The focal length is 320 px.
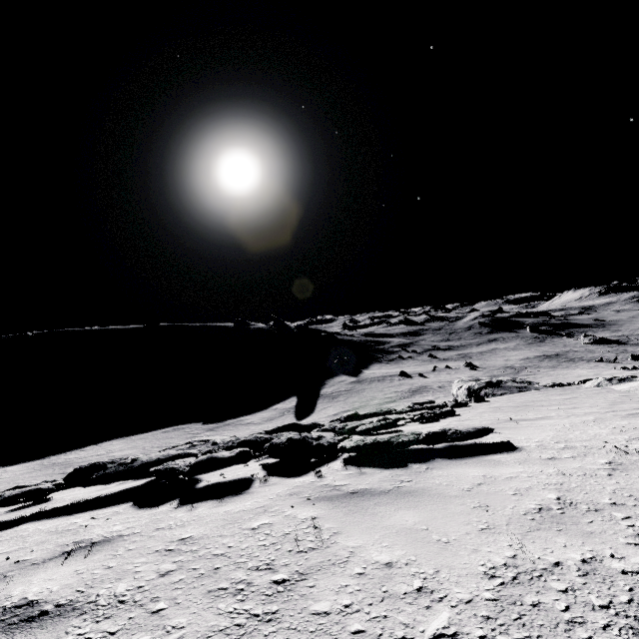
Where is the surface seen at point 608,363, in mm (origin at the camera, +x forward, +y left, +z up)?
(60812, -55016, -8457)

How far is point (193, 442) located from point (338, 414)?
123ft

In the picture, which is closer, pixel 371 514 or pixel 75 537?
pixel 371 514

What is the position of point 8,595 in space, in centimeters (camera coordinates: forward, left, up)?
(198, 192, -171)

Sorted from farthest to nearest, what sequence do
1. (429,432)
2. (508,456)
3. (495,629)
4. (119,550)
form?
(429,432), (508,456), (119,550), (495,629)

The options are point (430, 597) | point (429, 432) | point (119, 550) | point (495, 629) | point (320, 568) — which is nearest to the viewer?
point (495, 629)

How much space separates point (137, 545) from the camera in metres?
2.49

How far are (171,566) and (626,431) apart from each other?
6.10 m

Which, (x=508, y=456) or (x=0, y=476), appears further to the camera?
(x=0, y=476)

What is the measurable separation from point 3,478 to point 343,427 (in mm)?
48727

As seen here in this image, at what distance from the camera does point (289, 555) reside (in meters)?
2.07

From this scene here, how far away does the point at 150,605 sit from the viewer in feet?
5.57

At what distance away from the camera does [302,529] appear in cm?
244

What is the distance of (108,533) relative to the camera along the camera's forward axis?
297cm

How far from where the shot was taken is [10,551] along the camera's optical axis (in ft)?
9.64

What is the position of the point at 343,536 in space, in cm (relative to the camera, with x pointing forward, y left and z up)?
(226, -17, -153)

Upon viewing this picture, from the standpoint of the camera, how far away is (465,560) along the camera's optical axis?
1844mm

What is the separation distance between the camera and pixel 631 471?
2951 millimetres

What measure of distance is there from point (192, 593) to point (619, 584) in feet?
7.19

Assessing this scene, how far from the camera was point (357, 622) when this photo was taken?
1459 millimetres

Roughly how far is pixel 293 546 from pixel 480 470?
7.57ft

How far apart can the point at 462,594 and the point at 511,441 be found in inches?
150

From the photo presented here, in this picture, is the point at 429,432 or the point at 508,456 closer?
the point at 508,456
